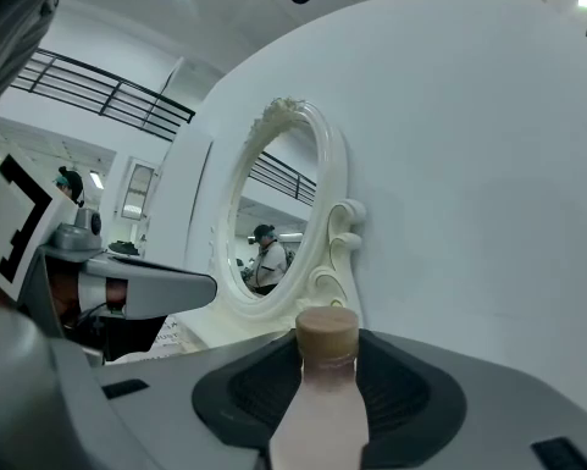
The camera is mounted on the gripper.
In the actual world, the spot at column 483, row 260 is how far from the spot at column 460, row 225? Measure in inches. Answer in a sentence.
That's roughly 2.6 inches.
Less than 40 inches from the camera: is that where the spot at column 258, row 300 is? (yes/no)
Yes
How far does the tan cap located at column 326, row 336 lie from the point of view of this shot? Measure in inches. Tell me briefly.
3.2 inches from the camera.
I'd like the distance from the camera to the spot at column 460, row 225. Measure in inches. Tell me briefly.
Close to 8.3 inches.
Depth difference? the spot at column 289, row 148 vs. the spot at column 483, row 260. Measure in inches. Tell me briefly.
by 15.4 inches
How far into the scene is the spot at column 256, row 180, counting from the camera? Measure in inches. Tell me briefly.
Close to 26.6 inches.
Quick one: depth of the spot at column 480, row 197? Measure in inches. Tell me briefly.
7.6 inches.
